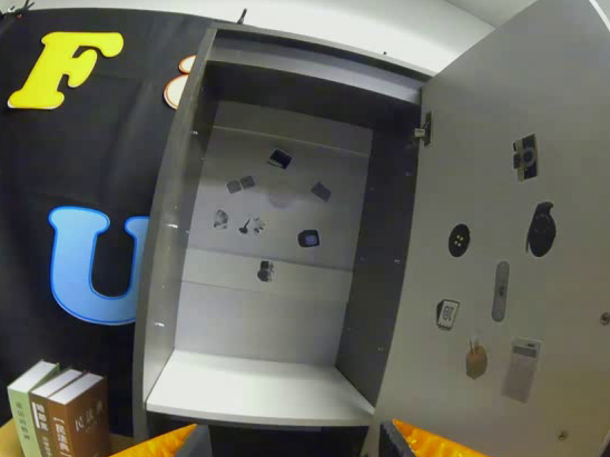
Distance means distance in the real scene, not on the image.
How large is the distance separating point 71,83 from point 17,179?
13.10 inches

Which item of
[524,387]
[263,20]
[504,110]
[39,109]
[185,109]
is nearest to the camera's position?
[524,387]

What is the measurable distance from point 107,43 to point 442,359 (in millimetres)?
1173

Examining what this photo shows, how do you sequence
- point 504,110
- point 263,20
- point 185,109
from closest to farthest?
point 504,110 → point 185,109 → point 263,20

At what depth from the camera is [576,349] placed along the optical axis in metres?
0.197

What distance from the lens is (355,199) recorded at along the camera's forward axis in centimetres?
81.1

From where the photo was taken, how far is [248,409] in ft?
1.450

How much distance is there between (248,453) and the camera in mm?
548

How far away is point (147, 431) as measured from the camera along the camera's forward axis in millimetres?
393

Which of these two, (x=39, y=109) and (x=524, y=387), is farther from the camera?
(x=39, y=109)

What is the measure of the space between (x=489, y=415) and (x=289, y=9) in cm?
146.2

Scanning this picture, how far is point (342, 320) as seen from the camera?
30.40 inches

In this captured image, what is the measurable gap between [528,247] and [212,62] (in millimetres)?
519

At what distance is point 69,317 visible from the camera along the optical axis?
753mm

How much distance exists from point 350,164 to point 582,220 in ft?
2.052

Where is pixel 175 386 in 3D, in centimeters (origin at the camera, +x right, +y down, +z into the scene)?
(-20.3, 27.7, 47.8)

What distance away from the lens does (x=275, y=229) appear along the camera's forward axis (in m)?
0.768

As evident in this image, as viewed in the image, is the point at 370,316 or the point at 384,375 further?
the point at 370,316

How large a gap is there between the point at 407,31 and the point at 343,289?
1.381m

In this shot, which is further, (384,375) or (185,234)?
(185,234)

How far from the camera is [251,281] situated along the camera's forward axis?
2.436 ft

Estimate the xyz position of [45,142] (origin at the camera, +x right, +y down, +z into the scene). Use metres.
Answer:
(-0.681, -0.280, 0.737)

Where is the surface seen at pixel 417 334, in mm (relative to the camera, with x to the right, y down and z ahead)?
(149, 154, 429)
